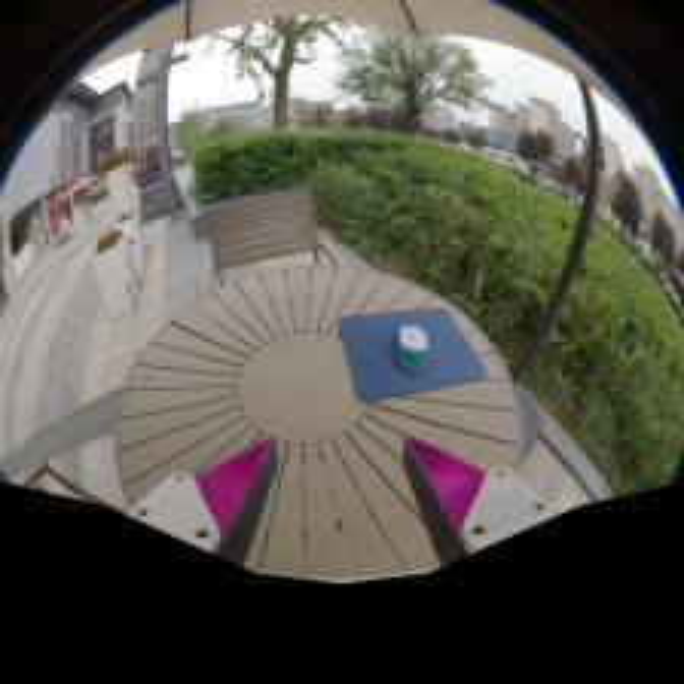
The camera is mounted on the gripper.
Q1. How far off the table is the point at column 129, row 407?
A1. Roughly 0.0 centimeters.

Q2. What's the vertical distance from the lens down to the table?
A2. Roughly 36.9 centimeters.

